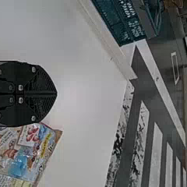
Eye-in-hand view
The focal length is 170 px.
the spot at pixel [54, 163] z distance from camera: 363 millimetres
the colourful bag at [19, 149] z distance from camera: 264 millimetres
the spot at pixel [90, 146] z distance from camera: 459 millimetres
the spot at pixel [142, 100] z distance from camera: 2854 millimetres
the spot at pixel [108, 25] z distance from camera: 611 millimetres
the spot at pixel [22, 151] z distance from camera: 268 millimetres
